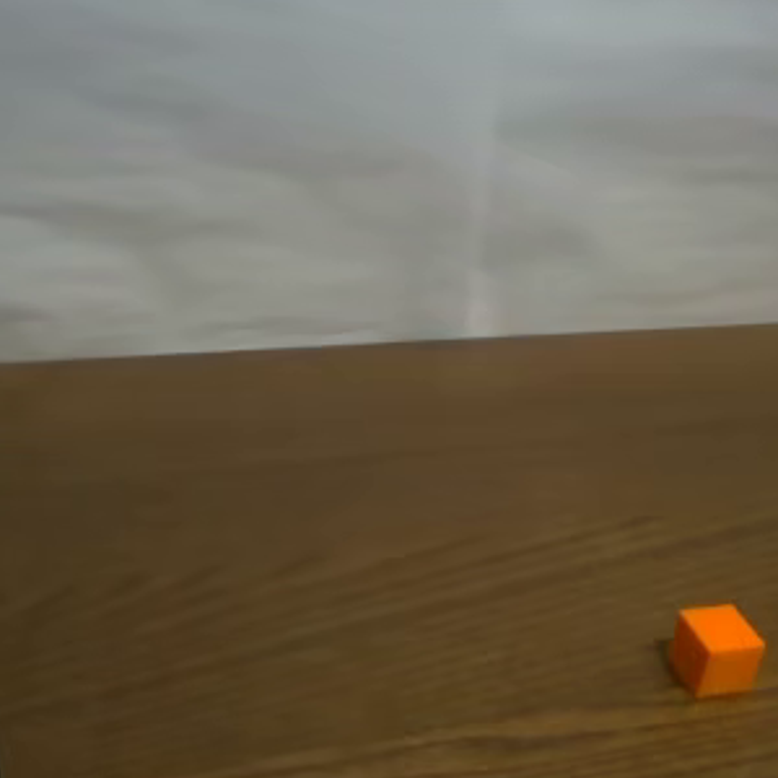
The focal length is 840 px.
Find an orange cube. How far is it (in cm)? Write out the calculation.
Position in the image: (717, 649)
Edges: (667, 652), (763, 652)
Apparent span = 763 - 667 = 96 px
Actual span ≈ 3.8 cm
Distance = focal length * actual span / apparent span = 840 * 3.8 / 96 = 33.2 cm
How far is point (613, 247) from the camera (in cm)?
68.1
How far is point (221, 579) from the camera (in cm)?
40.3
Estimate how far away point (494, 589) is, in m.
0.406
